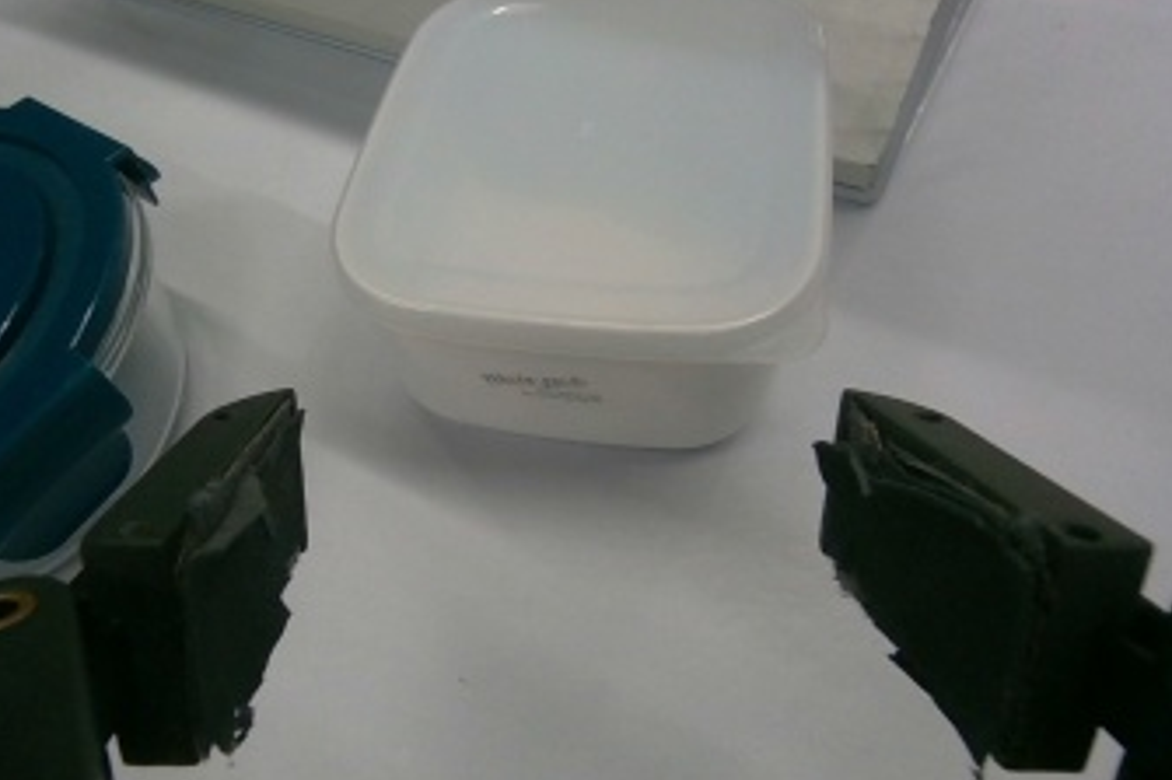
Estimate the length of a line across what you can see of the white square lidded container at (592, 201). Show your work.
True size ≈ 11.2 cm
Opposite edges: (337, 211), (830, 211)
Size in the image = 830 - 337 = 493 px
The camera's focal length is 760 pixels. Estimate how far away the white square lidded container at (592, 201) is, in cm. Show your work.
Distance from the camera = focal length * true size / size in the image = 760 * 11.2 / 493 = 17.3 cm
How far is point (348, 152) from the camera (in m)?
0.29
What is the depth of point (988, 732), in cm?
7.1
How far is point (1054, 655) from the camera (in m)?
0.07
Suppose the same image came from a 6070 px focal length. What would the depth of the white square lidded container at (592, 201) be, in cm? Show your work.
Distance from the camera = focal length * true size / size in the image = 6070 * 11.2 / 493 = 137.9 cm
